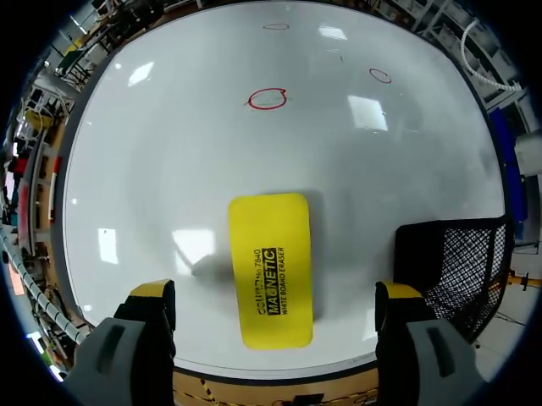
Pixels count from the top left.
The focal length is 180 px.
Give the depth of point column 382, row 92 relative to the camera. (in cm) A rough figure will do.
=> roughly 14 cm
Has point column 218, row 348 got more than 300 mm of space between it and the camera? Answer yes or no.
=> no
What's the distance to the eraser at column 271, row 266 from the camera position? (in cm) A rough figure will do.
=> roughly 10 cm
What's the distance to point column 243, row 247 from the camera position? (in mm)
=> roughly 105 mm
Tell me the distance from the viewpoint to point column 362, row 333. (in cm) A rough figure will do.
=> roughly 12 cm
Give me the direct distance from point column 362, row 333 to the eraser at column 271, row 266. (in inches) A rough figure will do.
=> roughly 5 in
